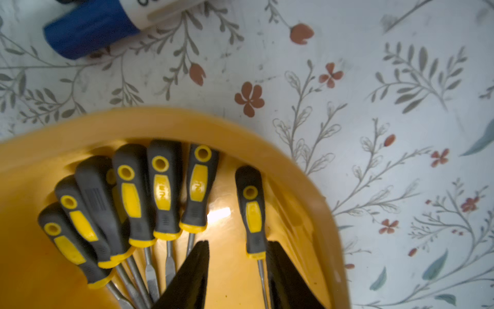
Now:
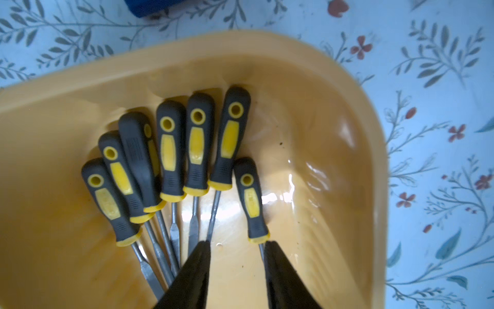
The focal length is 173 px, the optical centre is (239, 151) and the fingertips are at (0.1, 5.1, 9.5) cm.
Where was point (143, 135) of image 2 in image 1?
[105, 183]
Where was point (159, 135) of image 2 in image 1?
[119, 183]
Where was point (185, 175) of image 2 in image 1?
[155, 220]
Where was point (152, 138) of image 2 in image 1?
[114, 183]
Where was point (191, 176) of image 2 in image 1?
[161, 221]
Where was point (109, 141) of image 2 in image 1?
[67, 190]
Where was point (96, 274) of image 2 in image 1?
out of view
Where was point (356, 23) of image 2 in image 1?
[323, 49]
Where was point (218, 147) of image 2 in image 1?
[187, 190]
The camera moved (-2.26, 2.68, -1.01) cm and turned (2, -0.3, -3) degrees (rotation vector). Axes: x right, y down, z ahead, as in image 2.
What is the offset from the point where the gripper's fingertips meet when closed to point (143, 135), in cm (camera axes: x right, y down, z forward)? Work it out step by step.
Match in image 1: (105, 183)
Lens distortion: small
Corrected for the turn = (105, 183) rotated by (-2, 0.3, 3) degrees = (104, 182)
Shift in y = 182 - 135 = 47 px
Pixels from centre = 182 - 151 = 31 px
Depth = (focal length * move down - pixels from centre * move ahead) / shift = (173 * 2.68 - 31 * (-1.01)) / 47 = (463.64 - (-31.31)) / 47 = 494.95 / 47 = 10.5 cm
Right of the camera = (x - centre x) * depth / focal length = (143 - 239) * 10.5 / 173 = -5.8 cm
Down from the camera = (y - centre y) * depth / focal length = (135 - 151) * 10.5 / 173 = -1.0 cm
Offset = (right, down, depth) - fingertips = (-5.8, -1.0, 10.5) - (0.1, 5.1, 9.5) = (-5.9, -6.1, 1.0) cm
Between the fingers? no
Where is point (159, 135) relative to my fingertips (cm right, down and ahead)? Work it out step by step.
Match in image 1: (119, 183)
Lens distortion: small
Corrected for the turn = (119, 183) rotated by (-2, 0.3, 3) degrees = (118, 183)
Shift in y = 183 - 135 = 48 px
Pixels from centre = 183 - 151 = 32 px
Depth = (focal length * move down - pixels from centre * move ahead) / shift = (173 * 2.68 - 32 * (-1.01)) / 48 = (463.64 - (-32.32)) / 48 = 495.96 / 48 = 10.3 cm
Right of the camera = (x - centre x) * depth / focal length = (159 - 239) * 10.3 / 173 = -4.8 cm
Down from the camera = (y - centre y) * depth / focal length = (135 - 151) * 10.3 / 173 = -1.0 cm
Offset = (right, down, depth) - fingertips = (-4.8, -1.0, 10.3) - (0.1, 5.1, 9.5) = (-4.9, -6.1, 0.8) cm
Between the fingers? no
